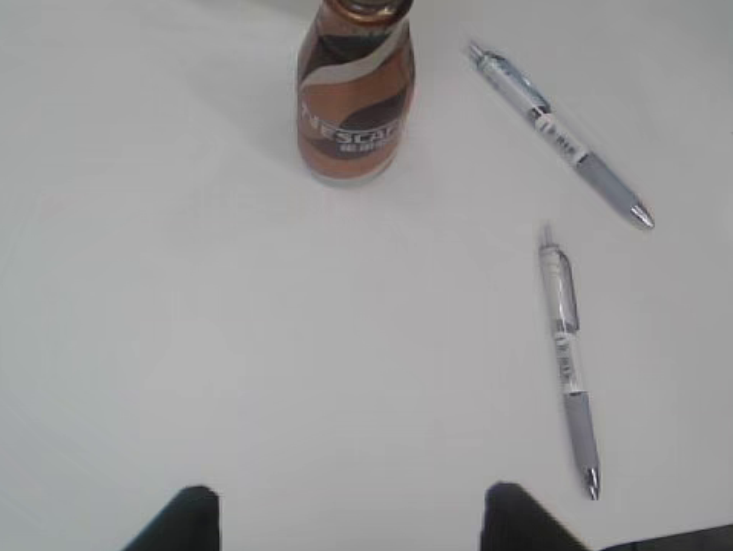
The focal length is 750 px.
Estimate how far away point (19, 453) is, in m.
0.383
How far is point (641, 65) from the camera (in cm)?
45.3
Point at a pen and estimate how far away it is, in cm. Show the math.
Location: (494, 66)
Edge pixels: (471, 42), (653, 227)
Span in pixels = √((653 - 471)² + (227 - 42)²) = 260 px
Actual span ≈ 15.1 cm
Distance = focal length · actual span / span in pixels = 750 · 15.1 / 260 = 43.6 cm
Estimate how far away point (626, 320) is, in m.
0.419
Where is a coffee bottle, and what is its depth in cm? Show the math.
Location: (358, 54)
Edge pixels: (298, 89), (413, 89)
Span in pixels = 413 - 298 = 115 px
Actual span ≈ 5.3 cm
Distance = focal length · actual span / span in pixels = 750 · 5.3 / 115 = 34.6 cm
